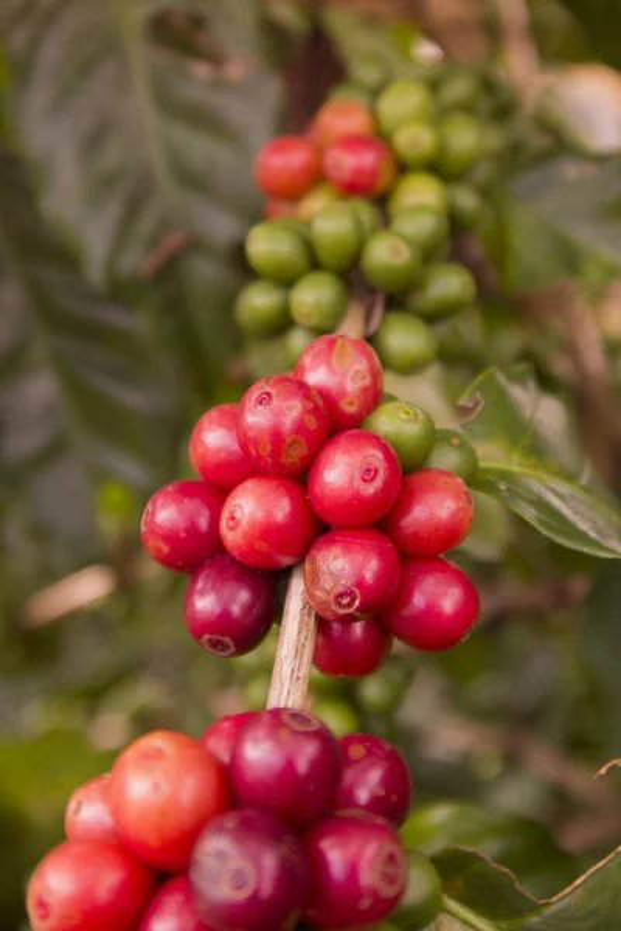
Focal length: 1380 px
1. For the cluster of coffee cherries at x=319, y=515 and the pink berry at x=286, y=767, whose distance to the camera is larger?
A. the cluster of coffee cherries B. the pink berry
A
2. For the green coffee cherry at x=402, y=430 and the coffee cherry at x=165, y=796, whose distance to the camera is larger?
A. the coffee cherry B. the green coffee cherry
B
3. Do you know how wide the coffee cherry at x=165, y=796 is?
1.3 centimetres
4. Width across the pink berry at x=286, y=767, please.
1.3 centimetres
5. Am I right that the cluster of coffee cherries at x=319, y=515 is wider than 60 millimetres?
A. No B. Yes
A
